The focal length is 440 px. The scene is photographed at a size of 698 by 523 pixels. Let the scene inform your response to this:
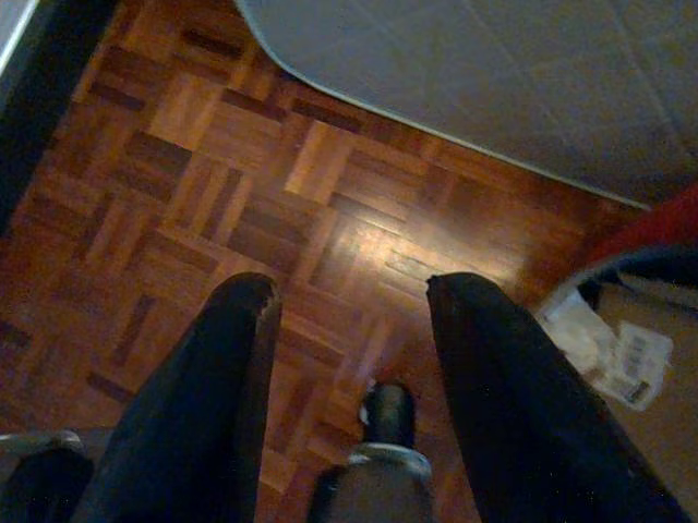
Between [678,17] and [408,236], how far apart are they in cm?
42.2

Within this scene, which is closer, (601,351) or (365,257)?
(601,351)

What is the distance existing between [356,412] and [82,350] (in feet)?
1.51

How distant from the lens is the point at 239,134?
722 millimetres

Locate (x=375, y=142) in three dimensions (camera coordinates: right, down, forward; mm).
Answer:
(40, -178, 688)

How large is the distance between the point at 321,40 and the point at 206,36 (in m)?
0.32

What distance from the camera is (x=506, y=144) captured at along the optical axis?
620 mm

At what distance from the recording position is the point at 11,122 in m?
0.70

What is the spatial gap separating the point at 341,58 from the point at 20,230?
2.061ft

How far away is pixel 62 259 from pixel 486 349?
842 mm

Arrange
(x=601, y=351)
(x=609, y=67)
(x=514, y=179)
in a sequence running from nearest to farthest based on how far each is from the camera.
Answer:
(x=609, y=67) < (x=601, y=351) < (x=514, y=179)

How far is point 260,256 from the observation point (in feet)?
2.30

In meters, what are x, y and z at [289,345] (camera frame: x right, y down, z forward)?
(-0.093, 0.138, 0.684)

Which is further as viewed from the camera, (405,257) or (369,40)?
(405,257)

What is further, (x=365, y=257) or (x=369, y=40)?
(x=365, y=257)

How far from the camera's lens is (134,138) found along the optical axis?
0.75 m

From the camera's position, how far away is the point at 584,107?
43.7 cm

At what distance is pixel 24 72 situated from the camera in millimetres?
689

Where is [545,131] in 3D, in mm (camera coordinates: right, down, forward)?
(235, -151, 530)

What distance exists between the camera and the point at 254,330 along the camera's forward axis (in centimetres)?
7.6

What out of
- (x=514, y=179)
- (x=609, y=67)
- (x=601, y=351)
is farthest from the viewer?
(x=514, y=179)

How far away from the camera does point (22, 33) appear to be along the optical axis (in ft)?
2.21

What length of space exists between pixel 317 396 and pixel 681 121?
0.55m
